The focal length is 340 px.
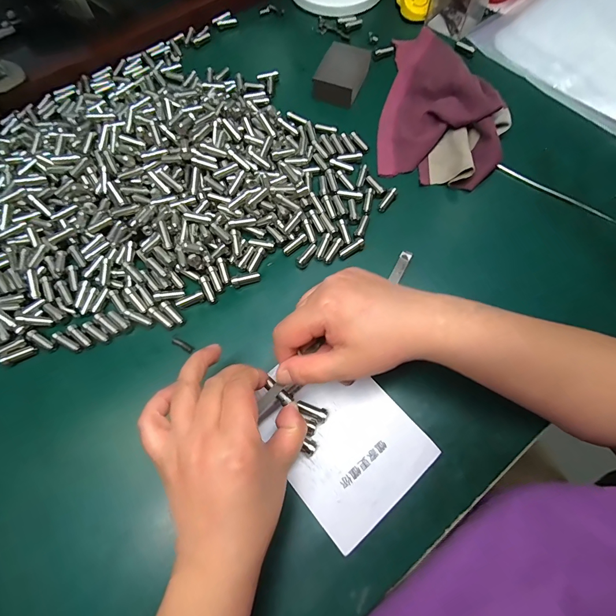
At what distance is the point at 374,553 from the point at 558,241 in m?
0.33

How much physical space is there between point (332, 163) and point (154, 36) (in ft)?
1.06

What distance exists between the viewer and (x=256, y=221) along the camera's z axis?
342 millimetres

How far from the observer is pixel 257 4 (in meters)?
0.48

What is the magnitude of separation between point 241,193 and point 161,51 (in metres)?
0.27

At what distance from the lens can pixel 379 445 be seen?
0.27m

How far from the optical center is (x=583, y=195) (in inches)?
14.65

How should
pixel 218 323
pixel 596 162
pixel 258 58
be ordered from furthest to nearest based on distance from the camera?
pixel 258 58 > pixel 596 162 > pixel 218 323

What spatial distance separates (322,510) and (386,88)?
18.05 inches

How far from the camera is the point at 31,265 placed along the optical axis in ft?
1.08

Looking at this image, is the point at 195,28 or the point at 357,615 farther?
the point at 195,28

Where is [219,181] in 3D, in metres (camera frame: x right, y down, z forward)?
(-0.092, -0.131, 0.355)

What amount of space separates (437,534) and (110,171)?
44.0 cm

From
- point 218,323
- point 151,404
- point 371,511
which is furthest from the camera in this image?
point 218,323

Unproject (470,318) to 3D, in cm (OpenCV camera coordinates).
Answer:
(10.9, 0.7, 23.0)

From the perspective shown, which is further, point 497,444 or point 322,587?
point 497,444

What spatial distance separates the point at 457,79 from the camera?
372mm

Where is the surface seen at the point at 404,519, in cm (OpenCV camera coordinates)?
(7.2, 15.9, 25.6)

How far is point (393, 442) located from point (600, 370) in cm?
15.0

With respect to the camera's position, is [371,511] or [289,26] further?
[289,26]

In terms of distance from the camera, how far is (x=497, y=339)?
0.761ft

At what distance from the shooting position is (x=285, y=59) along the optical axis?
0.45 m

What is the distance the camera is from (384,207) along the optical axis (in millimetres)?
353
